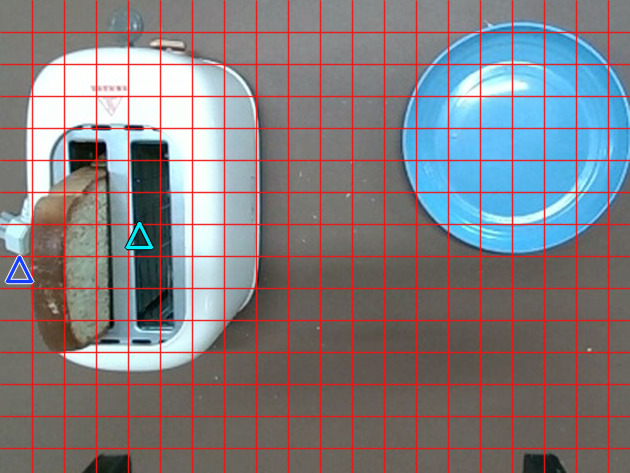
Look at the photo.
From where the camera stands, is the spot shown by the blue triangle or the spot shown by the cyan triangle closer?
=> spot shown by the cyan triangle
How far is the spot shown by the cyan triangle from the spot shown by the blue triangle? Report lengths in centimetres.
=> 22.9
